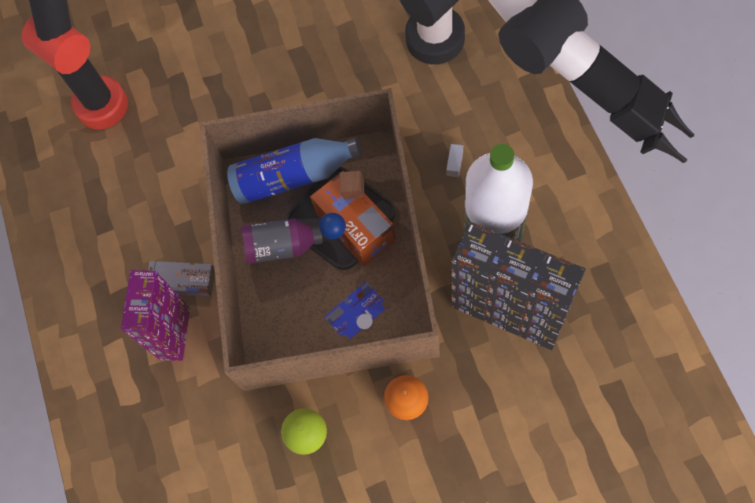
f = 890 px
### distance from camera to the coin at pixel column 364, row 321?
Approx. 4.5 ft.

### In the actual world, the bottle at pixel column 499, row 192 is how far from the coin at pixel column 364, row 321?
Approx. 1.1 ft.

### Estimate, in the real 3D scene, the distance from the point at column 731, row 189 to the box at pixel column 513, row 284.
Approx. 4.3 ft.

